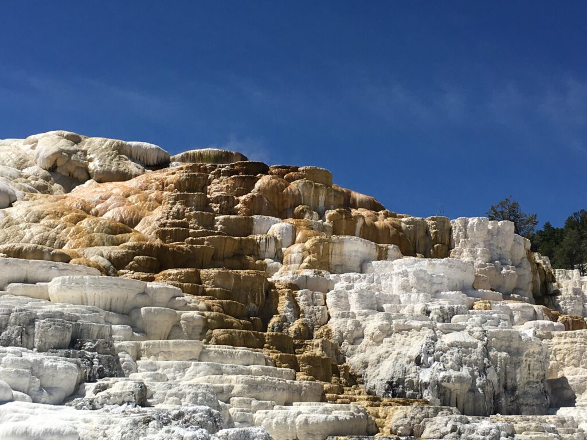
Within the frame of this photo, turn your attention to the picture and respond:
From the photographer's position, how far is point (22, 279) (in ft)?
75.5

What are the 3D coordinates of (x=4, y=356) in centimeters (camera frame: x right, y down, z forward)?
(-568, 268, 1591)

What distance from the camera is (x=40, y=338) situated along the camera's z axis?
17484mm

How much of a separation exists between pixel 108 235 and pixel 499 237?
1806cm

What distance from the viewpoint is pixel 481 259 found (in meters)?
37.2

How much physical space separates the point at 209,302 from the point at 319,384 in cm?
514

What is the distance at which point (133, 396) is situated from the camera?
1565 centimetres

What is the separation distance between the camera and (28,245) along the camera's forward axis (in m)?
27.6

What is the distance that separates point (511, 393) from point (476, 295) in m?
7.83

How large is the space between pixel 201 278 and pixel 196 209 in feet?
32.6

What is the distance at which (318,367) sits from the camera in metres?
23.5

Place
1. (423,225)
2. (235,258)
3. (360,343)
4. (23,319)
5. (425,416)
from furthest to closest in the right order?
(423,225) → (235,258) → (360,343) → (425,416) → (23,319)

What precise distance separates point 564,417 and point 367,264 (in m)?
12.5

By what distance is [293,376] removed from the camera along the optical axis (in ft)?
72.1

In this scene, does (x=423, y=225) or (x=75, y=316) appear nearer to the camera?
(x=75, y=316)

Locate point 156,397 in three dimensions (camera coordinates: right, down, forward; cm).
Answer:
(-286, 372, 1692)

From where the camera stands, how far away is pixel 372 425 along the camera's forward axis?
806 inches

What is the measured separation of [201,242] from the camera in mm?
32938

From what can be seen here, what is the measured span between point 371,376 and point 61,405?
11.7 metres

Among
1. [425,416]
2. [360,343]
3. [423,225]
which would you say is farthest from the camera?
[423,225]

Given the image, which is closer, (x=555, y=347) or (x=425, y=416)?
(x=425, y=416)

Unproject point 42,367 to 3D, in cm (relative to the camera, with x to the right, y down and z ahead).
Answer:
(-494, 291, 1592)

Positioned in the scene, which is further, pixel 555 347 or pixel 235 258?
pixel 235 258
